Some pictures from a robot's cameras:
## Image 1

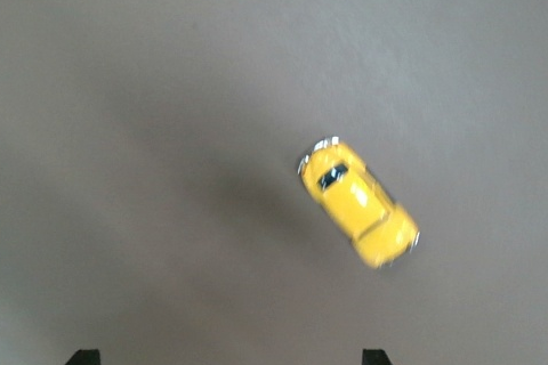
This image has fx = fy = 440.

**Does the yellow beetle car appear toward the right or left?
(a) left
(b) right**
b

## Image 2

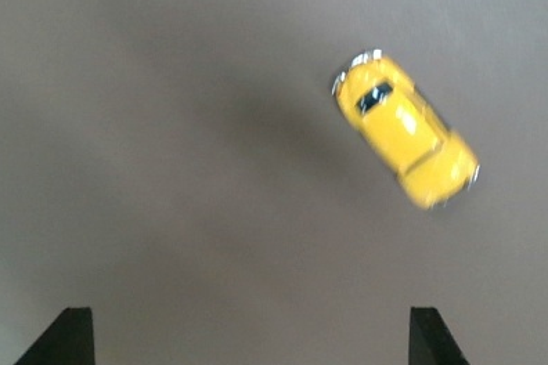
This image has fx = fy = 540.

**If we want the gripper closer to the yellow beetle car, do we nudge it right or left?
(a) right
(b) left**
a

